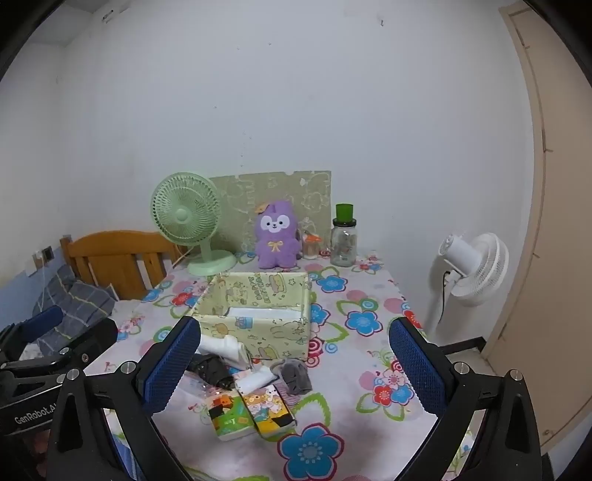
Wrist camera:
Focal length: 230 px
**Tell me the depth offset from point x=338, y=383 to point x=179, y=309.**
Something like 19.7 centimeters.

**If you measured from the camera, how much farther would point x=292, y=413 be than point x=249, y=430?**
Approximately 4.0 centimeters.

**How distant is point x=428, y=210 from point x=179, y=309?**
Close to 89.6 centimeters.

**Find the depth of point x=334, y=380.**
Somewhere near 32.6 centimeters.

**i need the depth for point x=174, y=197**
Approximately 54.7 centimeters.

